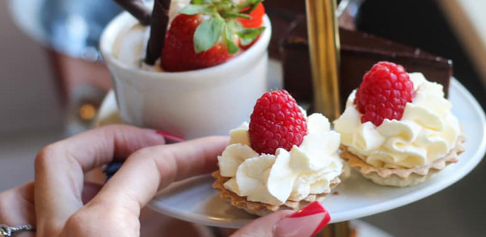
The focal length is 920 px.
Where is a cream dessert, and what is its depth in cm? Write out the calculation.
Pixel: (399, 127)
Edge pixels: (351, 93), (448, 163)
Size in the image = √((448 − 351)² + (163 − 93)²) = 120 px
Real size ≈ 4.6 cm
Distance = focal length × real size ÷ size in the image = 920 × 4.6 ÷ 120 = 35.3 cm
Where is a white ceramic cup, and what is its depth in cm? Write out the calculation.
Pixel: (188, 89)
Edge pixels: (114, 85), (263, 92)
Size in the image = √((263 − 114)² + (92 − 85)²) = 149 px
Real size ≈ 6.3 cm
Distance = focal length × real size ÷ size in the image = 920 × 6.3 ÷ 149 = 38.9 cm
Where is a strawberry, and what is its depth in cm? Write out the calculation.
Pixel: (185, 49)
Edge pixels: (166, 35), (221, 63)
Size in the image = √((221 − 166)² + (63 − 35)²) = 62 px
Real size ≈ 2.5 cm
Distance = focal length × real size ÷ size in the image = 920 × 2.5 ÷ 62 = 37.1 cm
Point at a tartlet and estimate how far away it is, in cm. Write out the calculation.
Pixel: (278, 158)
Edge pixels: (219, 195), (330, 126)
Size in the image = √((330 − 219)² + (195 − 126)²) = 131 px
Real size ≈ 4.8 cm
Distance = focal length × real size ÷ size in the image = 920 × 4.8 ÷ 131 = 33.7 cm
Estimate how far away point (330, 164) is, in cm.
34.5
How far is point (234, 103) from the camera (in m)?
0.391
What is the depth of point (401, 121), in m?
0.349
